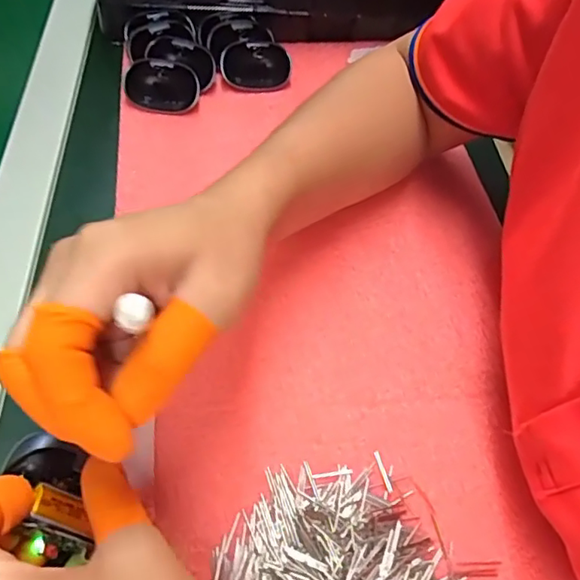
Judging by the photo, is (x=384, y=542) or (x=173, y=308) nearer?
(x=173, y=308)

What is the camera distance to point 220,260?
7.86 inches

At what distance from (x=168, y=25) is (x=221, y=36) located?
4.4cm

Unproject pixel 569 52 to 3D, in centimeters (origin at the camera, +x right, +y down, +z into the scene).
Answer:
(12.2, -10.4, 24.6)

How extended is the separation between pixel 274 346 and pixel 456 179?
0.649ft

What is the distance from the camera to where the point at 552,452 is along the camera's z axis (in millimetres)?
223

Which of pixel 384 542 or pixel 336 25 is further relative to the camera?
pixel 336 25

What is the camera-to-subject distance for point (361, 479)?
273 millimetres

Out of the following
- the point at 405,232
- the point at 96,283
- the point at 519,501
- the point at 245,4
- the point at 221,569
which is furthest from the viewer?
the point at 245,4

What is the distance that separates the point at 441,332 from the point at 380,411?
0.07 metres

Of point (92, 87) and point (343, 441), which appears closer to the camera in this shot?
point (343, 441)

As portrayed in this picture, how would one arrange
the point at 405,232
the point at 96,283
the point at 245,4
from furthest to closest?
the point at 245,4 > the point at 405,232 > the point at 96,283

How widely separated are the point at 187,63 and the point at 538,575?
416mm

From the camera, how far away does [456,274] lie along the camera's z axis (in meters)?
0.36

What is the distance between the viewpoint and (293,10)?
0.48 metres

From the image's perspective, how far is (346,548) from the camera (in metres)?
0.25

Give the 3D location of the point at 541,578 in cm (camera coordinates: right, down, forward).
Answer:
(12.0, 13.8, 25.8)

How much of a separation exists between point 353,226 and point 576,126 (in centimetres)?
15.9

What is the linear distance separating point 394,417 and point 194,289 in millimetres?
159

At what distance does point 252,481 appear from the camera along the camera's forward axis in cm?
26.8

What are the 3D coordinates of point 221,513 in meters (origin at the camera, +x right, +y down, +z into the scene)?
(-0.034, 0.110, 0.257)

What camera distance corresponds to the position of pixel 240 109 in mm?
446

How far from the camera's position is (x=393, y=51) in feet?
1.20
